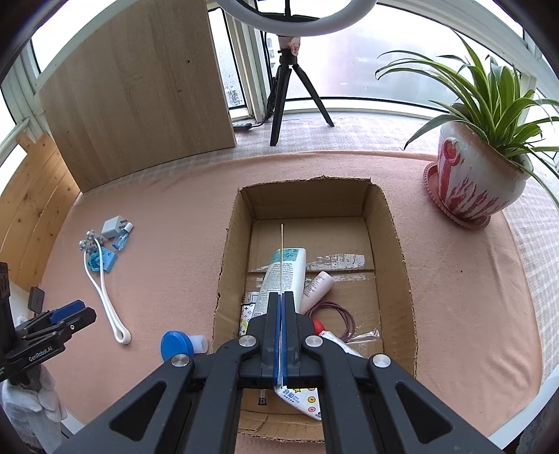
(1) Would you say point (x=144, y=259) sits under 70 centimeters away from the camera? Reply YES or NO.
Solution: YES
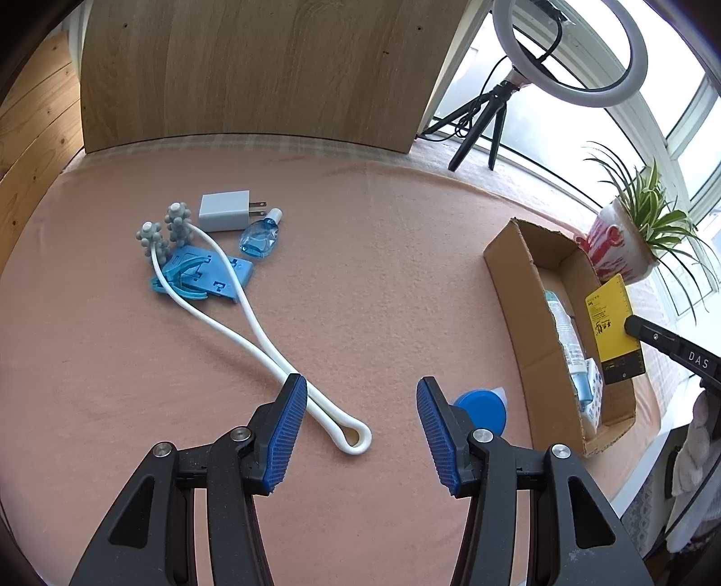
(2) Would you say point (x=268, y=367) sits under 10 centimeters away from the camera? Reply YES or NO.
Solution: NO
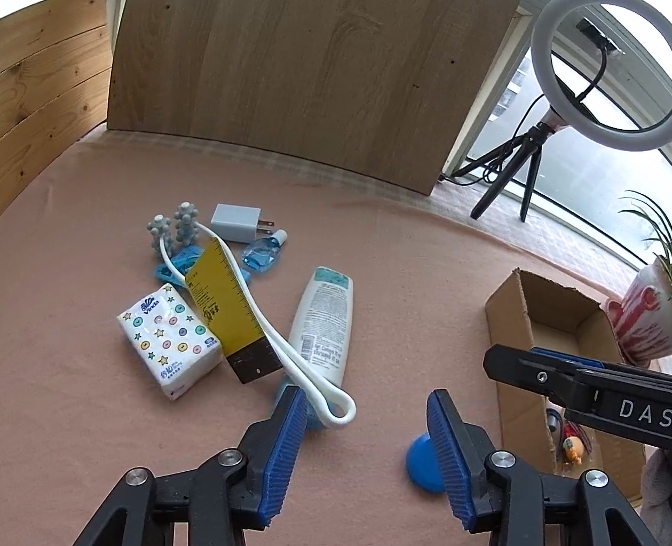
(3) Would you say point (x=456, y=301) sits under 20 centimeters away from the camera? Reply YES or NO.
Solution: NO
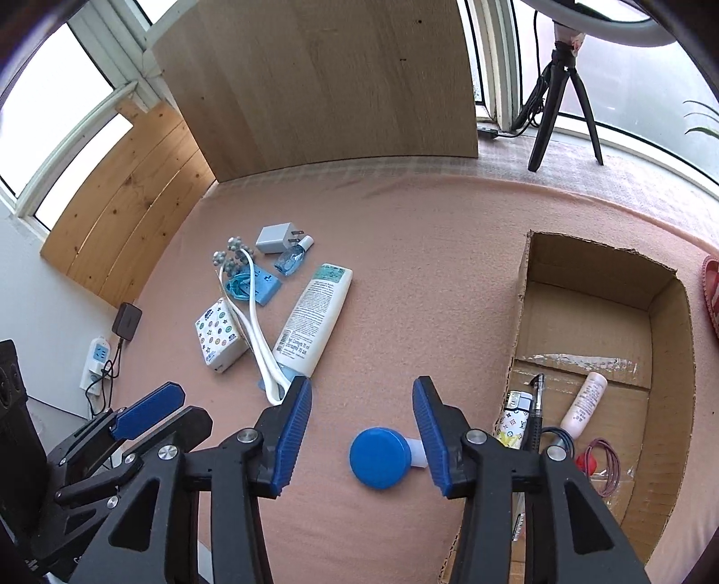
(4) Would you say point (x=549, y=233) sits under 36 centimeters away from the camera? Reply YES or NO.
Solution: YES
